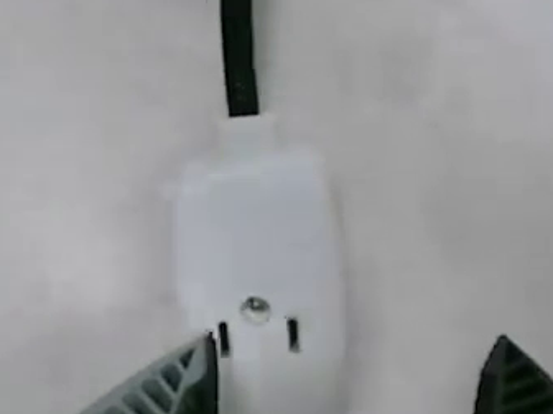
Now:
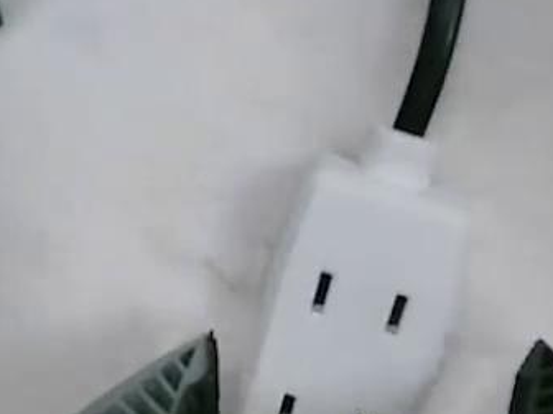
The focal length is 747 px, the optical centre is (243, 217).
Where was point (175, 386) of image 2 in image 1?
on the gripper
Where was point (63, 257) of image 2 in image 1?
out of view
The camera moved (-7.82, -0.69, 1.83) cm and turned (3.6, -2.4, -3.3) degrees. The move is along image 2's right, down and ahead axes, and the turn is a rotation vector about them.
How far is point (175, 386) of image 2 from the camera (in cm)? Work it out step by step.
Match in image 1: it moves with the camera, so can't triangulate
Estimated depth ≈ 11.8 cm
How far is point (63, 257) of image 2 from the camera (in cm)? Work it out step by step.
Match in image 1: out of view, so can't triangulate
Estimated depth ≈ 14.5 cm
